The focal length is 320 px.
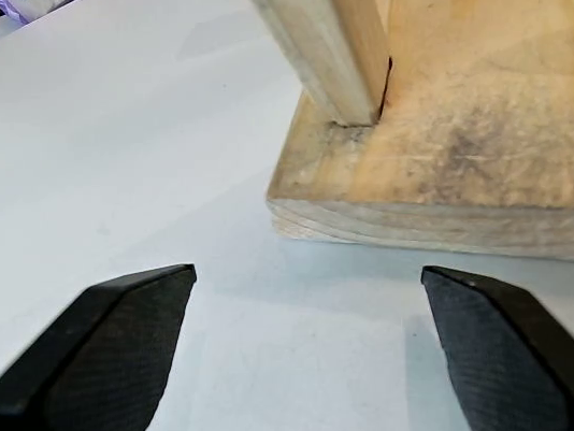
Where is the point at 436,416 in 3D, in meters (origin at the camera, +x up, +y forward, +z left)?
(-0.053, 0.080, -0.040)

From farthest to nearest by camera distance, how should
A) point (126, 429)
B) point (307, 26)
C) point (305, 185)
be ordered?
point (305, 185), point (307, 26), point (126, 429)

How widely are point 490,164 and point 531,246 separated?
28 millimetres

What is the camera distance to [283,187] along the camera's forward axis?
0.358ft

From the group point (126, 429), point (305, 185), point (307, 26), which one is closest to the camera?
point (126, 429)

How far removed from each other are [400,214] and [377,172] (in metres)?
0.015

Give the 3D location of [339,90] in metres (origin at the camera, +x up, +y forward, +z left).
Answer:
(0.036, 0.099, -0.015)

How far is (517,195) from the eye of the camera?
0.086 metres

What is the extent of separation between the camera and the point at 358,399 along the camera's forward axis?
88 millimetres

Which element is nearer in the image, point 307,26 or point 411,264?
point 307,26

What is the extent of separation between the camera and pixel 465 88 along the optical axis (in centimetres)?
10.7

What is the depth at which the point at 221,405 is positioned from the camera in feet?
0.322

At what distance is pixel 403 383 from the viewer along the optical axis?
0.087 metres

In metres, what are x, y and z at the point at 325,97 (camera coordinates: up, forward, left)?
(0.036, 0.103, -0.012)

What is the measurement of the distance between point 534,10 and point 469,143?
2.64 inches

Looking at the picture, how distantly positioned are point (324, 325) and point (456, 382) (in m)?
0.042

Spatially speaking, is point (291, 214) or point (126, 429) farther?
point (291, 214)

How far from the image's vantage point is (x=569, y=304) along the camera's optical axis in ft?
0.292

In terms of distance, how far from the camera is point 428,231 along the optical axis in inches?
4.03

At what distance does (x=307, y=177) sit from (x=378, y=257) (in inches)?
1.49

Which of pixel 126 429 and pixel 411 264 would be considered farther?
pixel 411 264

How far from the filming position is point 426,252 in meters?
0.107
